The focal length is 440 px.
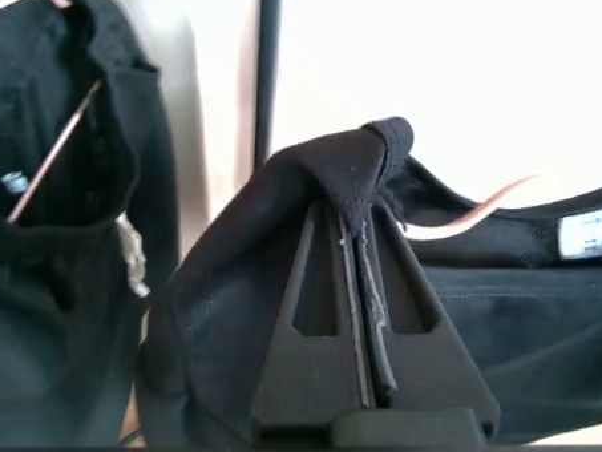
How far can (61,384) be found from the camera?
35.6 cm

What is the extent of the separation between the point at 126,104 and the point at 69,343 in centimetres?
21.1

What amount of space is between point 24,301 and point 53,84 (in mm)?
180

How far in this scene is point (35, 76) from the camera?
1.100ft

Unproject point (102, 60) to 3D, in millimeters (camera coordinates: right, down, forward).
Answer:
(-165, -138, 363)

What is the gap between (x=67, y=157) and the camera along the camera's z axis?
0.373m

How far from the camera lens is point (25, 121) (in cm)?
33.1

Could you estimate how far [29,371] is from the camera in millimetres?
289

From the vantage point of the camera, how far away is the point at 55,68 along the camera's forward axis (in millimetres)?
353

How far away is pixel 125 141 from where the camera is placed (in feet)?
1.223

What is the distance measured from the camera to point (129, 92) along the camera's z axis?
40.1 centimetres

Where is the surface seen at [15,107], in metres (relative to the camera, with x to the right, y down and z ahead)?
(-0.210, -0.088, 0.322)

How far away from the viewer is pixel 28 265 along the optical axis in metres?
0.291

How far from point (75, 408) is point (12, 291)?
166mm

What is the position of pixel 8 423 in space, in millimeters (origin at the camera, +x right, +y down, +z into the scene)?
(-194, 132, 293)
